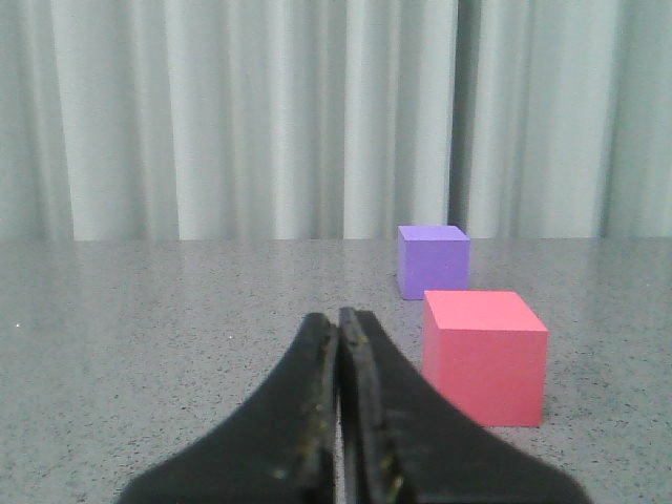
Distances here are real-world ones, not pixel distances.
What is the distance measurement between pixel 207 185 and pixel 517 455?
686mm

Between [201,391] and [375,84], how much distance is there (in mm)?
478

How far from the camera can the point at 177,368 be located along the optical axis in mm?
364

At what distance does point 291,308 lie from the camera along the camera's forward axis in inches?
18.53

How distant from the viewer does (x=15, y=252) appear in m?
0.664

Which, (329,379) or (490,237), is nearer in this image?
(329,379)

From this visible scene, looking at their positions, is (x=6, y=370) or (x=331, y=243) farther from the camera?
(x=331, y=243)

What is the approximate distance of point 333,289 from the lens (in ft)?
1.694

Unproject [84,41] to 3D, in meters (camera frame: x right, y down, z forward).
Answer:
(-0.322, -0.239, 0.662)

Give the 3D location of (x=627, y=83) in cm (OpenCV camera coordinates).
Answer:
(40.2, -20.1, 71.8)

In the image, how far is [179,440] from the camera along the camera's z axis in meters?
0.285

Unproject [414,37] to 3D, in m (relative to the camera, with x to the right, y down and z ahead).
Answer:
(0.102, -0.252, 0.682)

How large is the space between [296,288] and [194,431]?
23.7cm

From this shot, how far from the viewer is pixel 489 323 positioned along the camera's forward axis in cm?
28.8

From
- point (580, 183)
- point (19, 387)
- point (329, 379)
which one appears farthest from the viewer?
point (580, 183)

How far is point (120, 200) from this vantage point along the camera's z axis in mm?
723

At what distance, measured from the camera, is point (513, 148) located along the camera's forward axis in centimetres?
73.2

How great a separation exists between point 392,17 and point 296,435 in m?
0.686

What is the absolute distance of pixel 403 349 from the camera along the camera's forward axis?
0.388m

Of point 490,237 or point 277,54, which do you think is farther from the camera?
point 490,237

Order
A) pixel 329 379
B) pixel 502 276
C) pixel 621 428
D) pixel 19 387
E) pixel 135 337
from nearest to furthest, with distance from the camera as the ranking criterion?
1. pixel 329 379
2. pixel 621 428
3. pixel 19 387
4. pixel 135 337
5. pixel 502 276

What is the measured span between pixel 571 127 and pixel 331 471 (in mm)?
726

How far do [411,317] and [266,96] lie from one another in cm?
38.8
